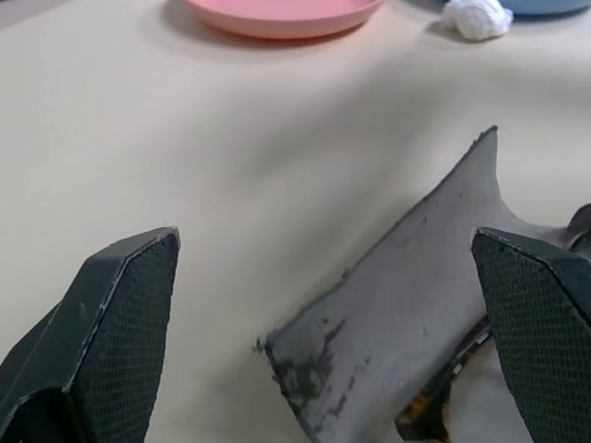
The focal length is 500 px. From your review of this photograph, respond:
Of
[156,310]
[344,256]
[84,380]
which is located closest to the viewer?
[84,380]

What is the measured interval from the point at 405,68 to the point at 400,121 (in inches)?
3.08

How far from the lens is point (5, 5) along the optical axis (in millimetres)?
475

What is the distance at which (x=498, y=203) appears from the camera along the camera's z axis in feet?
0.778

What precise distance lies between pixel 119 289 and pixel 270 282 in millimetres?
140

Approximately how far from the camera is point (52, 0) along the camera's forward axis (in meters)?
0.482

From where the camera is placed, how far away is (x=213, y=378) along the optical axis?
17.6 centimetres

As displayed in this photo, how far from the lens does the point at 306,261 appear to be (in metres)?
0.220

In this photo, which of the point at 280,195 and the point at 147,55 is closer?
the point at 280,195

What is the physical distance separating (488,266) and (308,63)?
29.6 centimetres

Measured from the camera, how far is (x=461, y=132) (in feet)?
0.969

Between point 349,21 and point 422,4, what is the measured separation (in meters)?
0.111

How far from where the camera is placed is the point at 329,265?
0.218 metres

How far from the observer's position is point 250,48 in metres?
0.388

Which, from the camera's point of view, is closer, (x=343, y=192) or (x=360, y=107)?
(x=343, y=192)

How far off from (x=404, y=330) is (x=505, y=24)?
0.315 metres

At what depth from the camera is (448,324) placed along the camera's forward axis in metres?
0.195

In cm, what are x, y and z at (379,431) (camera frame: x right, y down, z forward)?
(2.7, 6.8, 16.5)

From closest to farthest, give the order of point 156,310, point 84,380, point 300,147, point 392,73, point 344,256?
point 84,380 < point 156,310 < point 344,256 < point 300,147 < point 392,73

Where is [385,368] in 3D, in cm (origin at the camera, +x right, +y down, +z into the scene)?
(3.2, 5.3, 18.1)

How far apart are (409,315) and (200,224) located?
4.15 inches

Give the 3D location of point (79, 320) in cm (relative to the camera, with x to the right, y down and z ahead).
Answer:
(-2.9, 1.3, 6.5)

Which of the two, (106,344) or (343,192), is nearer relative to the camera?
(106,344)
